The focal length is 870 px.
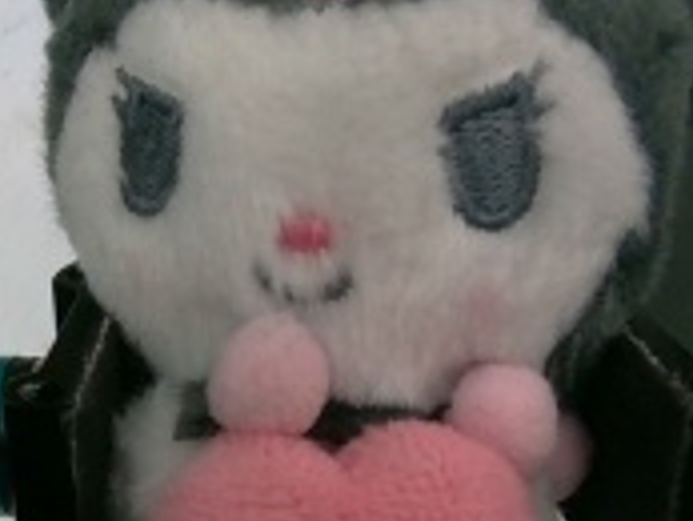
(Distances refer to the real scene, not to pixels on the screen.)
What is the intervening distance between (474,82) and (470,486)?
0.081ft

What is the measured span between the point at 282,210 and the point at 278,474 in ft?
0.06

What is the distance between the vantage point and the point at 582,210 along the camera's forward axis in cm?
5.8

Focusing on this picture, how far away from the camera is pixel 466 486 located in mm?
53

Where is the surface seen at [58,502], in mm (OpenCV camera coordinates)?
(-24, 20, 71)

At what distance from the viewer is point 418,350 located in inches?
2.27

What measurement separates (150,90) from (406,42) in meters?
0.02

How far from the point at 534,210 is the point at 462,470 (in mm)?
17

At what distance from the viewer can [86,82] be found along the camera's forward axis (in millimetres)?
63

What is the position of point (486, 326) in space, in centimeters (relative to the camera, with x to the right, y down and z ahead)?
(0.9, 0.4, 5.8)

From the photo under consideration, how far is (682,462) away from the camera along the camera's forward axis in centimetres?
7.7

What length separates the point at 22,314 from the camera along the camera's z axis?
32.8cm

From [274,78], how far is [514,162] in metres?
0.02

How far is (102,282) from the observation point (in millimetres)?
64

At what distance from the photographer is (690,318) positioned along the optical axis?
30.7cm

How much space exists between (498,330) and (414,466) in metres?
0.01

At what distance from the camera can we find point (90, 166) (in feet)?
0.20

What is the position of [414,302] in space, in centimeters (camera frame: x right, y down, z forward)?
(0.4, 0.3, 5.7)
